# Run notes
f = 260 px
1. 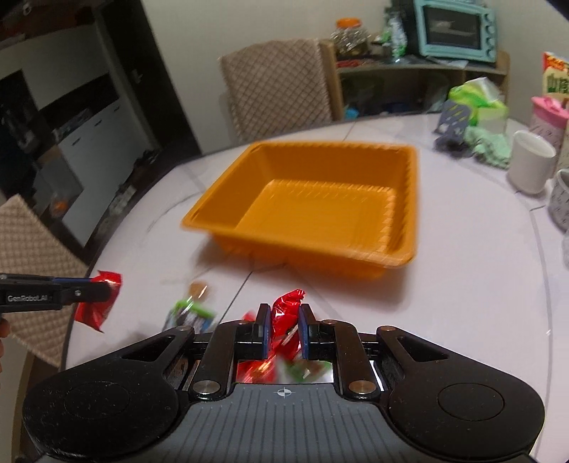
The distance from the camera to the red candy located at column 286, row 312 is 137 millimetres.
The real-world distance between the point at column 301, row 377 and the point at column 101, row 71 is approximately 3276 millimetres.
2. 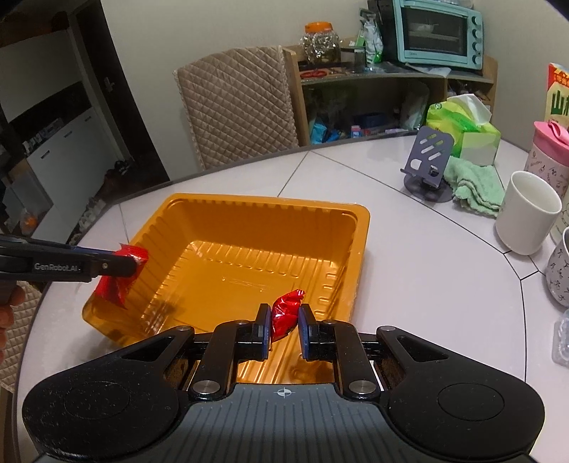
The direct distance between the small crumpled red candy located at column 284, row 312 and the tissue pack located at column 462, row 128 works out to 431 millimetres.
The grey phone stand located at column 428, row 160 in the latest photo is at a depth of 323 millimetres.
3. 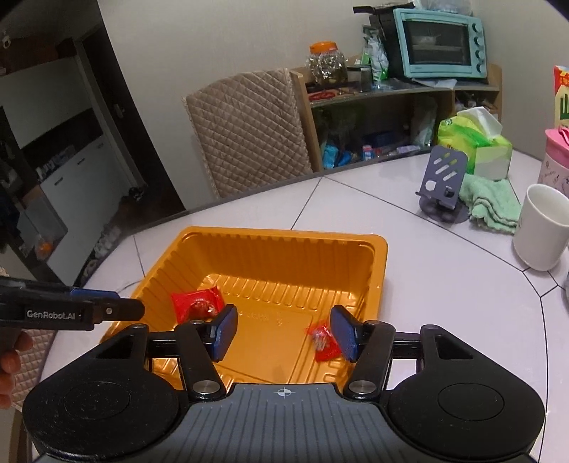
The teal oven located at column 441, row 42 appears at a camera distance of 696 millimetres.
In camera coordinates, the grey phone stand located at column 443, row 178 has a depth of 314 millimetres.
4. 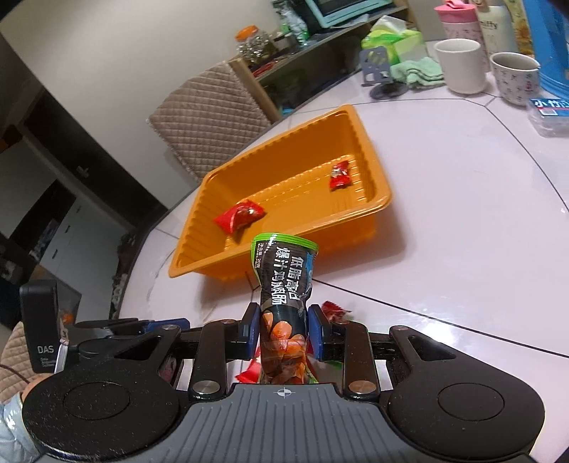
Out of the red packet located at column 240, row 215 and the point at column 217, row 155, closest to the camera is the red packet located at column 240, row 215.
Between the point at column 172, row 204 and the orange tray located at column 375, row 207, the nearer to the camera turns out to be the orange tray located at column 375, row 207.
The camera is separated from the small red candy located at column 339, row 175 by 333 millimetres.
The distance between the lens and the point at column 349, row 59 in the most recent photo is 1064 millimetres.
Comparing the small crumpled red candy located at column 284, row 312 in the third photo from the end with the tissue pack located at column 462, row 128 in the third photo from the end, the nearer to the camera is the small crumpled red candy.
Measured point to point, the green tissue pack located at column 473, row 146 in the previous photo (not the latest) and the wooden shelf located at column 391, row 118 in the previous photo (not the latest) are 979 millimetres apart.
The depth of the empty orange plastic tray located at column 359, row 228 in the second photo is 246 millimetres.
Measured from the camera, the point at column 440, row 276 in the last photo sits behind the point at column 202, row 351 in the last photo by 139 millimetres.
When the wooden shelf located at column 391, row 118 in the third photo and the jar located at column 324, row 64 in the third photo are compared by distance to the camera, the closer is the jar.
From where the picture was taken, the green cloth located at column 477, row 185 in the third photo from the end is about 303 millimetres away.
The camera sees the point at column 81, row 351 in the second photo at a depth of 274 millimetres.
